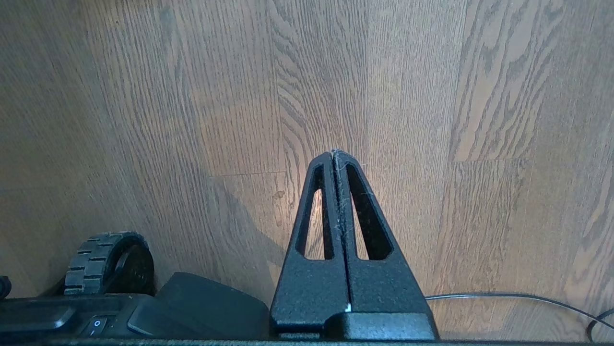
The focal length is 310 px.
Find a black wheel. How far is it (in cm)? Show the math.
Location: (112, 263)
Endpoints: (70, 263), (152, 262)
Size in the image = √((152 - 70)² + (263 - 262)²) = 82 px
True size ≈ 11.9 cm
Distance from the camera = focal length × true size / size in the image = 310 × 11.9 / 82 = 45.0 cm
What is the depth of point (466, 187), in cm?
48.0
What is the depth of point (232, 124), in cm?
45.1
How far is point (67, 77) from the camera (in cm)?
42.7
